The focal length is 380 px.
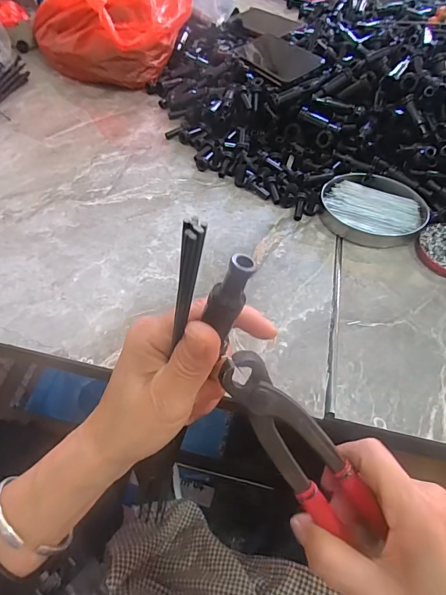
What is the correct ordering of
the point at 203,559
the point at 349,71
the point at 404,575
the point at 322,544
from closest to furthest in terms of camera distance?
the point at 404,575
the point at 322,544
the point at 203,559
the point at 349,71

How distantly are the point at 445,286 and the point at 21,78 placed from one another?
2.310ft

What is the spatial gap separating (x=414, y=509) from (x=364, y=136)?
45.9 centimetres

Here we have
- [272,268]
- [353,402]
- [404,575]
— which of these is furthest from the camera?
[272,268]

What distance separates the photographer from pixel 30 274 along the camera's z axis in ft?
1.383

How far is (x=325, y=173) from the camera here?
0.505 m

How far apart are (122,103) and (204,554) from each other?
26.84 inches

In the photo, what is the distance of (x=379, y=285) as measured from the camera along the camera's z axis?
0.446m

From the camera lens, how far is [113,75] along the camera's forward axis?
2.029 feet

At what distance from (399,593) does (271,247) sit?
350 millimetres

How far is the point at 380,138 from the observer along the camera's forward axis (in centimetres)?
54.0

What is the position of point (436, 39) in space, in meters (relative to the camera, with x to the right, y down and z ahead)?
(0.322, -0.389, 0.567)

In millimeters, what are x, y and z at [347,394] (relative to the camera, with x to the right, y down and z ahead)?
(123, 96, 371)

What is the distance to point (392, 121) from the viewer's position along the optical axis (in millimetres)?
532

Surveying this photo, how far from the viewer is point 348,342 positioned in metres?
0.406

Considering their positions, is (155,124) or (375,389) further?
(155,124)

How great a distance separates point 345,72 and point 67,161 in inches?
16.50

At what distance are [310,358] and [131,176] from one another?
1.127 feet

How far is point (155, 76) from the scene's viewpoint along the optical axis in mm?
633

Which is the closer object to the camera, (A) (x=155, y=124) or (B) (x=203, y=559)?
(B) (x=203, y=559)

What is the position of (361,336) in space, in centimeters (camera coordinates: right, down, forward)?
(15.1, 4.3, 41.1)

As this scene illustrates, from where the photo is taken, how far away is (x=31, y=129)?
55.6 cm
